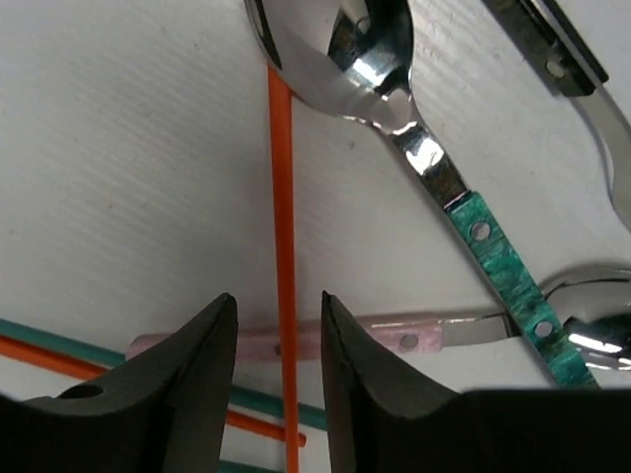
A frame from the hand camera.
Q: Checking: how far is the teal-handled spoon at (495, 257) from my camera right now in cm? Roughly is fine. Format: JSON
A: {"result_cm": 16}
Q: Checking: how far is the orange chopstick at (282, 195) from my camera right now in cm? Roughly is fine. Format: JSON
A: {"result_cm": 16}
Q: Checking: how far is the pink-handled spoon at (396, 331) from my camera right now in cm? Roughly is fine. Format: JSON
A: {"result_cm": 18}
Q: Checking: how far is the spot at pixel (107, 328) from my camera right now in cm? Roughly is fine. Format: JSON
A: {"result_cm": 18}
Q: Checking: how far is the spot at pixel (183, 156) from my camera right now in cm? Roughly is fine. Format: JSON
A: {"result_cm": 15}
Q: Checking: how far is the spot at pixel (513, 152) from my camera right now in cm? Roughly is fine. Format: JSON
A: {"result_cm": 16}
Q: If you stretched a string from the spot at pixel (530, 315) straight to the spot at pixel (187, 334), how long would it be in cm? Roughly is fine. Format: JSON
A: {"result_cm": 12}
